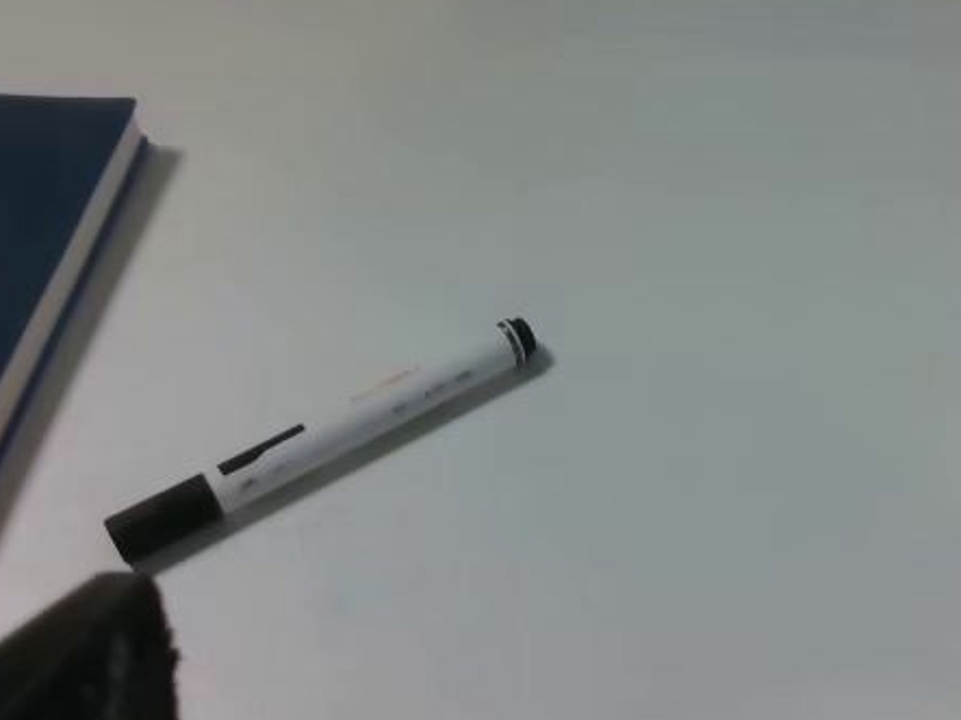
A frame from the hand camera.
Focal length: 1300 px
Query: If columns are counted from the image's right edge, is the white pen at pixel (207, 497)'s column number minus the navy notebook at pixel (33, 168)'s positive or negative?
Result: negative
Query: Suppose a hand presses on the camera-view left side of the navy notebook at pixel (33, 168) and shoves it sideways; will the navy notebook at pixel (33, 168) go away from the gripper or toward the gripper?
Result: toward the gripper
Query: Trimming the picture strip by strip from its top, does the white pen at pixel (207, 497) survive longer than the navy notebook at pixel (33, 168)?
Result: yes
